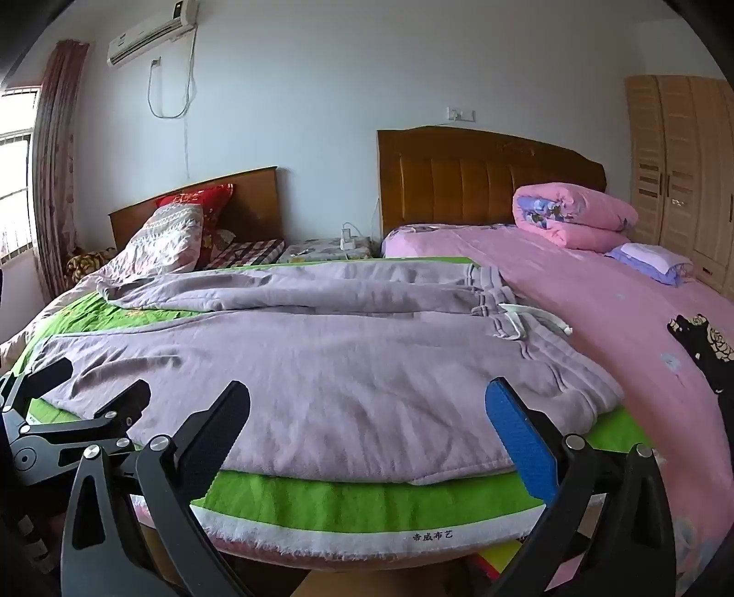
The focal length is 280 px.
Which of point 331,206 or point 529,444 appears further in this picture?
point 331,206

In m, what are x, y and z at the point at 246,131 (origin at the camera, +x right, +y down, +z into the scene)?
(-0.780, -1.105, 1.442)

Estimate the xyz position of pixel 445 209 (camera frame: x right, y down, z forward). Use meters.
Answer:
(0.451, -0.558, 1.567)

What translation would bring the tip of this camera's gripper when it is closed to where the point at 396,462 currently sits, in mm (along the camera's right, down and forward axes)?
(18, 77, 51)

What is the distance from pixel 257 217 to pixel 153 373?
1590 mm

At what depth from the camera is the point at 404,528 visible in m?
0.139

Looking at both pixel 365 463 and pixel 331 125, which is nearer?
pixel 365 463

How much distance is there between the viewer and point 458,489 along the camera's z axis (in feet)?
0.531

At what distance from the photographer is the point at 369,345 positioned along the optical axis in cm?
32.0

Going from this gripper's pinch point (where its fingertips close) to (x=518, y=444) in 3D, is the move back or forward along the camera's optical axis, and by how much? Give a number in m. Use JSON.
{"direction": "back", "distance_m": 0.053}

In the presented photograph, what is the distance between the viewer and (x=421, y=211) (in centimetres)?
157.7

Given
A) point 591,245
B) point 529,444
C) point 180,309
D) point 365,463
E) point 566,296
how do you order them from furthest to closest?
point 591,245, point 566,296, point 180,309, point 365,463, point 529,444

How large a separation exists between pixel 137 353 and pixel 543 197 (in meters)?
1.673

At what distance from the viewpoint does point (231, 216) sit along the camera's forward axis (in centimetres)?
163.7

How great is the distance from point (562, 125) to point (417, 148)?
1289 millimetres

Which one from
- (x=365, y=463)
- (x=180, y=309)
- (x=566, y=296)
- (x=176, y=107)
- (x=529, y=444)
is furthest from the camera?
(x=176, y=107)

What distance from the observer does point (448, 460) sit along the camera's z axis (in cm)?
17.6

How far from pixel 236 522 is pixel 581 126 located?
2.749 metres

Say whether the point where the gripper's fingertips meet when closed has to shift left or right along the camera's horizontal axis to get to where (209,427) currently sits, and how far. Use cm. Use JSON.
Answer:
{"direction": "left", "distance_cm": 4.9}

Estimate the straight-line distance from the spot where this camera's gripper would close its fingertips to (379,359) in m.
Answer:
0.169

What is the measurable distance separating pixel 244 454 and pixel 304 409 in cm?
7.0

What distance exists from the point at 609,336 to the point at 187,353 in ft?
2.560

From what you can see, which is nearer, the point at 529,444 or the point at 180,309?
the point at 529,444

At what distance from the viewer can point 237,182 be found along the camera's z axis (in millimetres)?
1548

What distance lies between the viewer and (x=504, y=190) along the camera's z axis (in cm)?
154.1

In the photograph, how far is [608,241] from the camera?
3.473 feet

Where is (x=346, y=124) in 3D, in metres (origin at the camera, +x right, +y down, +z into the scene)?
(-0.139, -1.103, 1.485)
